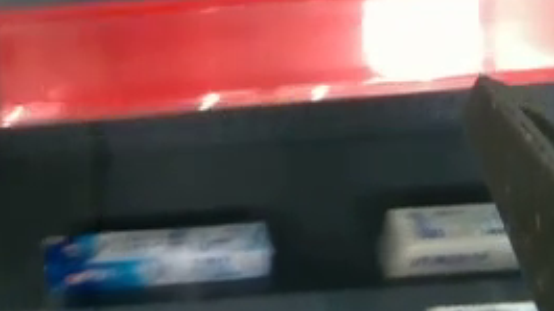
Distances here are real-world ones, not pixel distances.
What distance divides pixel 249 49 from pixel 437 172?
1.723 feet

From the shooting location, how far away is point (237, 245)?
625 mm

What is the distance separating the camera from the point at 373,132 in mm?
773

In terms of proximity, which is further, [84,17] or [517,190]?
[84,17]

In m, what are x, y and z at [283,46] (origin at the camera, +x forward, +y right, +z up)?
(0.255, 0.001, 0.040)

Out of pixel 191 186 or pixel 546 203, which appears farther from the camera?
pixel 191 186

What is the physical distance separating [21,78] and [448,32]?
0.16 meters

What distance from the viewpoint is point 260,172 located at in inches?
28.62

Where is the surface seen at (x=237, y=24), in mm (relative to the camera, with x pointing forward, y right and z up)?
(249, -15, 47)

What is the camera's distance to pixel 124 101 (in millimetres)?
249

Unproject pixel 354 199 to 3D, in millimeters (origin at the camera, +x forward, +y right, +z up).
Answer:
(716, 73, -43)

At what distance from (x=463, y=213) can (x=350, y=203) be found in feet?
0.36

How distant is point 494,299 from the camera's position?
2.153 feet

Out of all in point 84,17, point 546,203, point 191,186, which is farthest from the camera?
point 191,186

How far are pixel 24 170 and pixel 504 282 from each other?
0.48m

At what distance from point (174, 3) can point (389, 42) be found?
80 mm

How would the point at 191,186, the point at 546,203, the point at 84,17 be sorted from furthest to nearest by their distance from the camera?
1. the point at 191,186
2. the point at 84,17
3. the point at 546,203

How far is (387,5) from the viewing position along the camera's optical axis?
0.843 ft

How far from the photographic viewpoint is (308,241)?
68.1 cm

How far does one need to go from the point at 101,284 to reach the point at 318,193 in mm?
238

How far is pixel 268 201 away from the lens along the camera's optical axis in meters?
0.70

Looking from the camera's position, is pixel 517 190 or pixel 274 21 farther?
pixel 274 21

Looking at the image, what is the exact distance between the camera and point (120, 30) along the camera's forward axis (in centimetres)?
24.1
